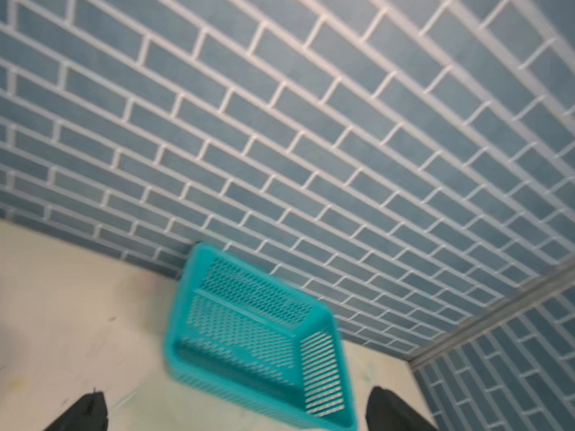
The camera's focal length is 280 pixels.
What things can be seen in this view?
A teal basket, a tiled wall, a pale countertop and dark gripper tips.

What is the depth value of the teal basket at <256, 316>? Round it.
approx. 65 cm

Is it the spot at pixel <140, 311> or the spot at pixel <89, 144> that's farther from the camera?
the spot at pixel <140, 311>

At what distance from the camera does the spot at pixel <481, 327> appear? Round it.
approx. 80 cm

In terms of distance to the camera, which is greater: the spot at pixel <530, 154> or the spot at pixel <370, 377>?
the spot at pixel <370, 377>

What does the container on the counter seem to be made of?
It seems to be made of plastic.

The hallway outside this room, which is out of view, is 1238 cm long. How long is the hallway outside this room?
1238 cm

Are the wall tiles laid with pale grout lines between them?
Yes, pale grout lines run between the tiles.

